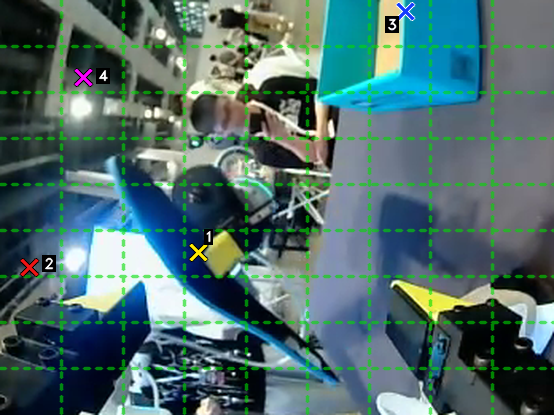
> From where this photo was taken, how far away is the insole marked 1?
0.25 meters
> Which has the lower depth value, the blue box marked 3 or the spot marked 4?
the blue box marked 3
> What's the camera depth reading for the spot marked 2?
5.43 meters
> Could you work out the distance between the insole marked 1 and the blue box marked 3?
0.37 meters
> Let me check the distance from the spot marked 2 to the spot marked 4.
4.22 meters
